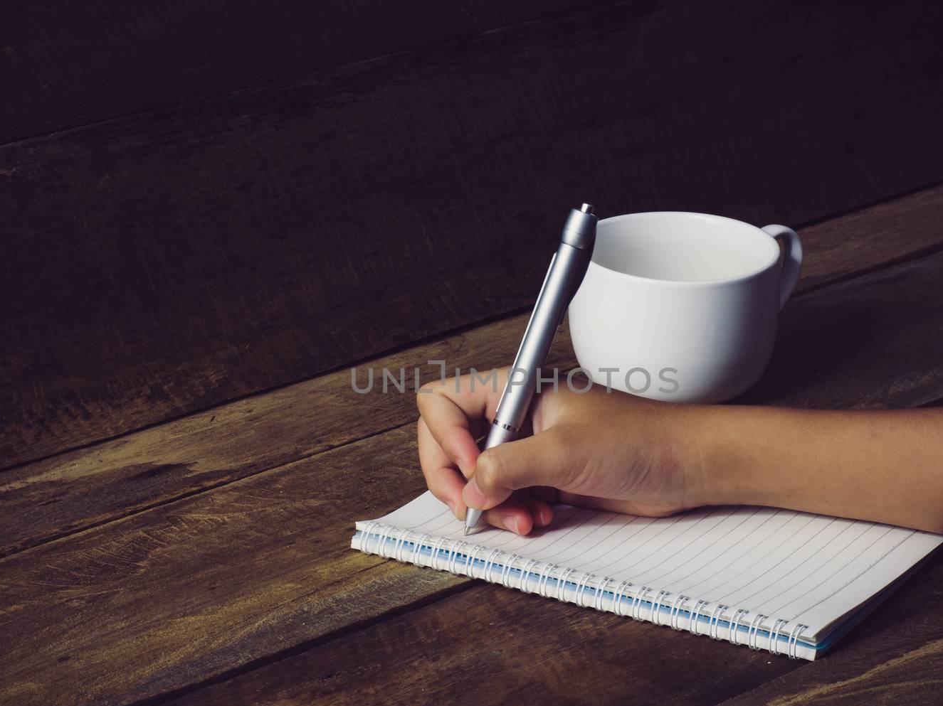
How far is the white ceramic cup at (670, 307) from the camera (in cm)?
125.7
